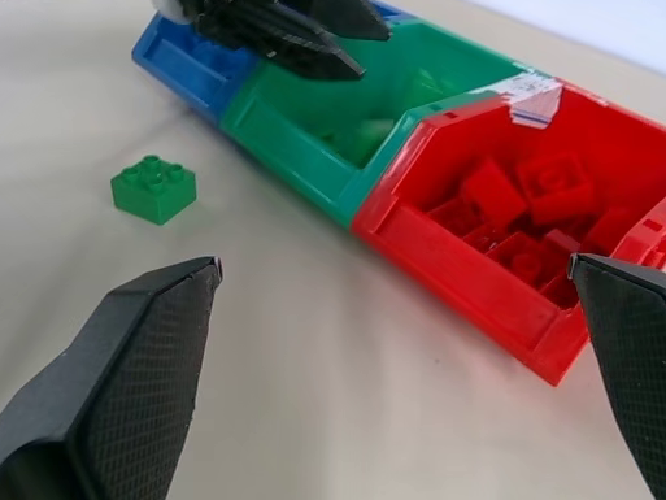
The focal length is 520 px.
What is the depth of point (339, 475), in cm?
18.0
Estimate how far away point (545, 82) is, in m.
0.317
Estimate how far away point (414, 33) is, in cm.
37.7
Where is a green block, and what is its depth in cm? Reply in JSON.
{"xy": [153, 190], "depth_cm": 26.9}
